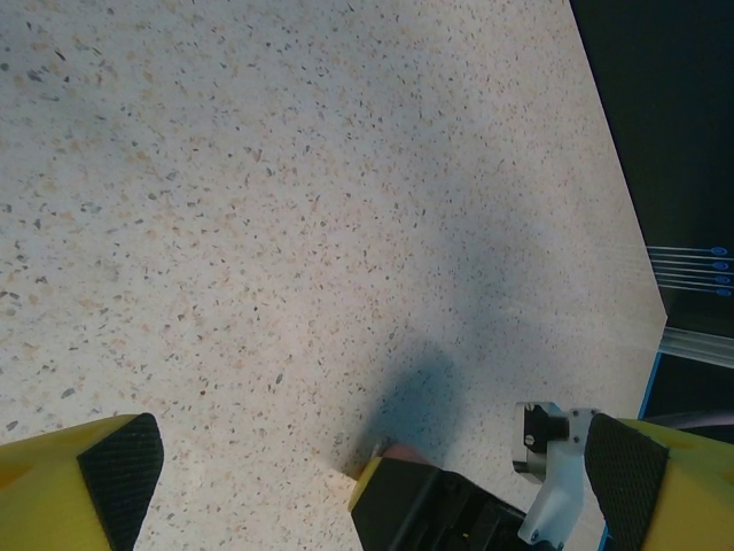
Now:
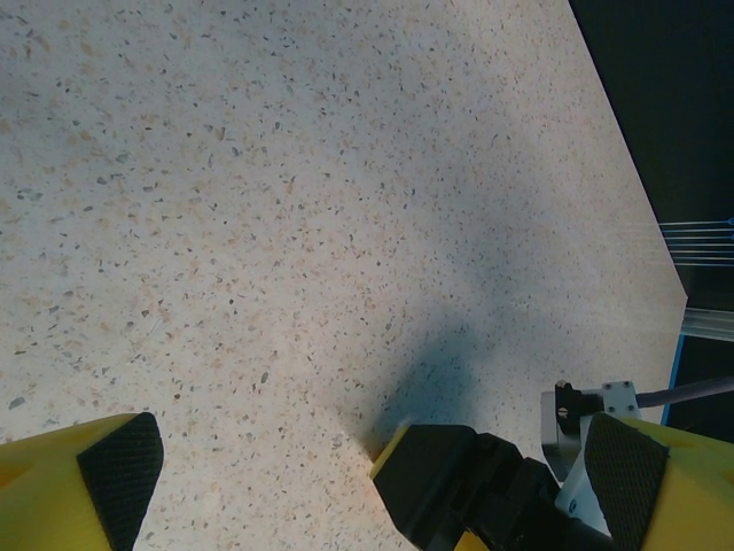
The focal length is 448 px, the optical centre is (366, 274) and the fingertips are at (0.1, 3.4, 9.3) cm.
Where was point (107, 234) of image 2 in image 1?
[153, 245]
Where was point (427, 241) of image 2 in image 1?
[432, 258]
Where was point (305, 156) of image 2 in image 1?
[330, 177]
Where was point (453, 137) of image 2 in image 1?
[464, 161]
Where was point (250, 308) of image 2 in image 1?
[271, 315]
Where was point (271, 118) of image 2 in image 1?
[302, 142]
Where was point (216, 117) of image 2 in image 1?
[254, 140]
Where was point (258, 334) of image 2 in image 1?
[277, 339]
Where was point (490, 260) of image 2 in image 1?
[487, 277]
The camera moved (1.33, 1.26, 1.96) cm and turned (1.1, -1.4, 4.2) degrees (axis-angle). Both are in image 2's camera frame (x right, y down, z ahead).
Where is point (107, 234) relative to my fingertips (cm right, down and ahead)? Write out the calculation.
In image 1: (153, 245)
Lens distortion: small
With the camera's turn undone = (153, 245) rotated by (-1.1, 1.4, -4.2) degrees = (165, 269)
Parallax in x = 165 − 107 = 58 px
Pixels from centre = 165 − 366 = -201 px
Depth = (focal length × move right − pixels from centre × move ahead) / parallax = (448 × 1.33 − (-201) × 1.96) / 58 = (595.84 − (-393.96)) / 58 = 989.8 / 58 = 17.1 cm
Right of the camera = (x − centre x) × depth / focal length = (107 − 366) × 17.1 / 448 = -9.9 cm
Down from the camera = (y − centre y) × depth / focal length = (234 − 274) × 17.1 / 448 = -1.5 cm
From the fingertips = (right, down, depth) − fingertips = (-9.9, -1.5, 17.1) − (0.1, 3.4, 9.3) = (-10.0, -4.9, 7.8) cm
Is that point where the fingertips would close? no
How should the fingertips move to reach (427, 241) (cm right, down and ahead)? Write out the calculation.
In image 1: (432, 258)
Lens distortion: small
With the camera's turn undone = (432, 258) rotated by (-1.1, 1.4, -4.2) degrees = (442, 261)
Parallax in y = 261 − 241 = 20 px
Pixels from centre = 261 − 274 = -13 px
Depth = (focal length × move down − pixels from centre × move ahead) / parallax = (448 × 1.26 − (-13) × 1.96) / 20 = (564.48 − (-25.48)) / 20 = 589.96 / 20 = 29.5 cm
Right of the camera = (x − centre x) × depth / focal length = (427 − 366) × 29.5 / 448 = 4.0 cm
Down from the camera = (y − centre y) × depth / focal length = (241 − 274) × 29.5 / 448 = -2.2 cm
From the fingertips = (right, down, depth) − fingertips = (4.0, -2.2, 29.5) − (0.1, 3.4, 9.3) = (3.9, -5.6, 20.2) cm
Is that point where the fingertips would close? no
